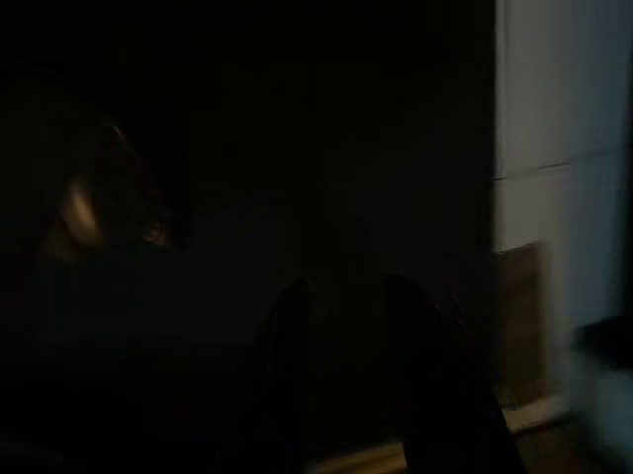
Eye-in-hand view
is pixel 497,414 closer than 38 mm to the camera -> no
